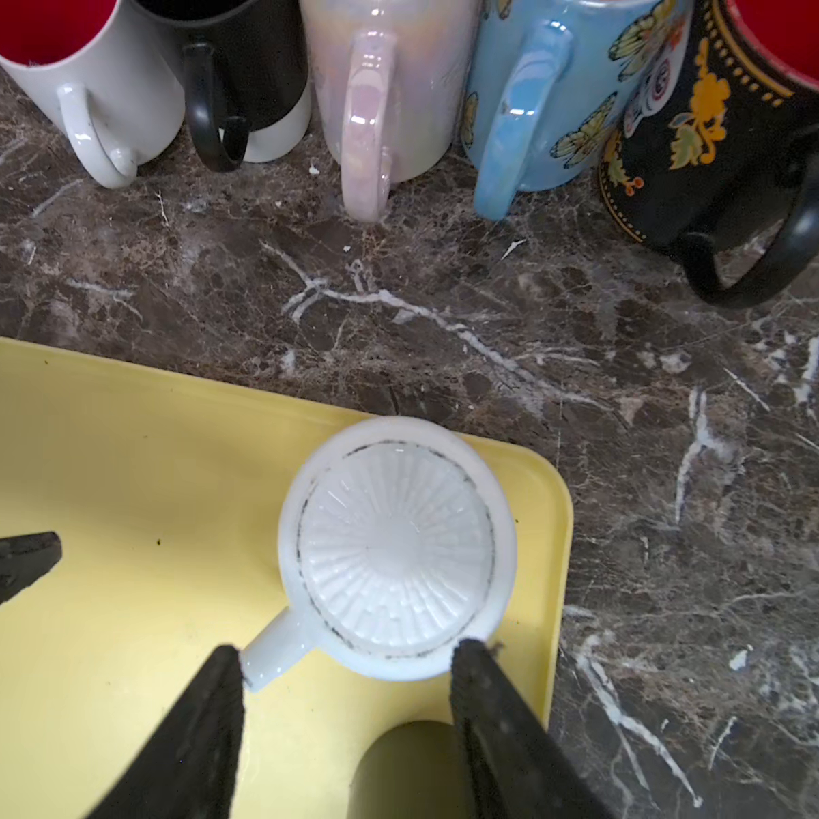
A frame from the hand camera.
Where would the yellow tray located at (146, 462) land, bottom or top, once the image is given a quarter-turn counterclockwise?
Bottom.
Suppose a robot must pull the yellow tray located at (146, 462), not push it, so it ends up further off-centre in the image. Which side of the yellow tray located at (146, 462) should the gripper hold, left or right?
Left.
Sliding the white mug located at (396, 547) away from the black mug located at (233, 46)? Push it left or right, as the camera sees it?
Right.
Laying a cloth over one half of the frame, right or left, which half leaves the black mug located at (233, 46) uncovered?
Right.
